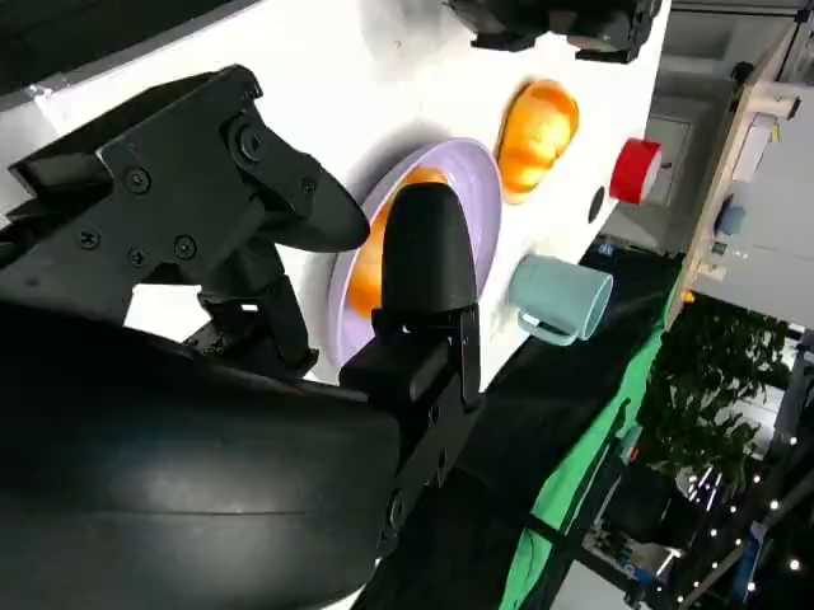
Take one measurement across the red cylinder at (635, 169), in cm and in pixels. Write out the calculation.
Physical span ~ 9.7 cm
Edges: (625, 202), (645, 140)
Apparent span = sqrt((645 - 625)**2 + (202 - 140)**2) = 65 px
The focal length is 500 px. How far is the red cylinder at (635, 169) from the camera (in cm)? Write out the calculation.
Depth = focal length * physical span / apparent span = 500 * 9.7 / 65 = 74.6 cm
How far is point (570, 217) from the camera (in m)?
0.673
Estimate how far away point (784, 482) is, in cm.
430.1
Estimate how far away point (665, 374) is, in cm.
426.4
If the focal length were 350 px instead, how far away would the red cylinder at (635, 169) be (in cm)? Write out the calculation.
Depth = focal length * physical span / apparent span = 350 * 9.7 / 65 = 52.2 cm
